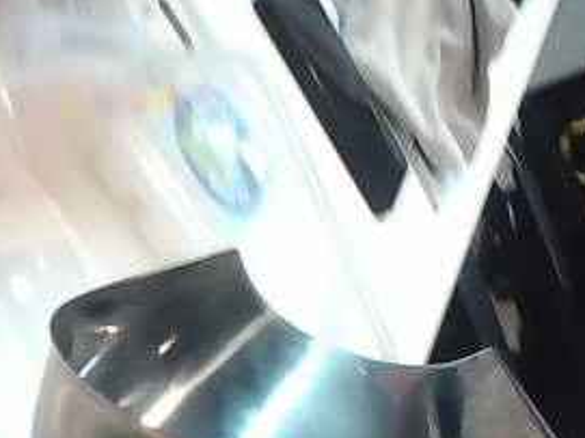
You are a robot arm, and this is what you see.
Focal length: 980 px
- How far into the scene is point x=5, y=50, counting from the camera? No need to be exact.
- approximately 29 centimetres
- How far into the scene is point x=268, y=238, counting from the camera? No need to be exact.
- approximately 46 centimetres
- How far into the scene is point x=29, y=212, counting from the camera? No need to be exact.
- approximately 37 centimetres
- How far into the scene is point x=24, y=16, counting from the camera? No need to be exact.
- approximately 29 centimetres
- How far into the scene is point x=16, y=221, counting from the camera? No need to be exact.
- approximately 36 centimetres
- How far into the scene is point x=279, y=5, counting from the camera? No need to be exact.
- approximately 63 centimetres
